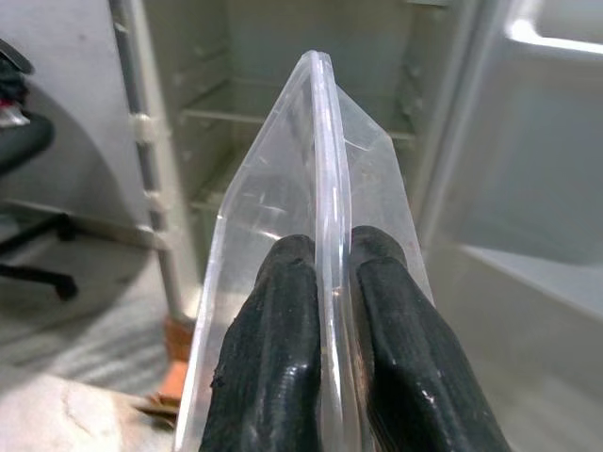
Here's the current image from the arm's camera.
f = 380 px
[INFO] farther from camera (the spot at pixel <187, 270> vs the spot at pixel <444, 72>): spot at pixel <187, 270>
[INFO] the spot at pixel <178, 253> distance to camera (millimetres): 683
[INFO] depth margin the spot at pixel <169, 399> over the spot at pixel <530, 86> (millimetres): 492
[INFO] larger camera distance the spot at pixel <216, 243> or the spot at pixel <534, 297>: spot at pixel <534, 297>
[INFO] range the spot at pixel <216, 243> to the spot at pixel <187, 270> (millimetres): 573
[INFO] true distance the spot at pixel <444, 72> to the spot at pixel <534, 297> (millimetres): 270
[INFO] distance between the spot at pixel <169, 399> and the spot at pixel <530, 86> (millimetres): 835
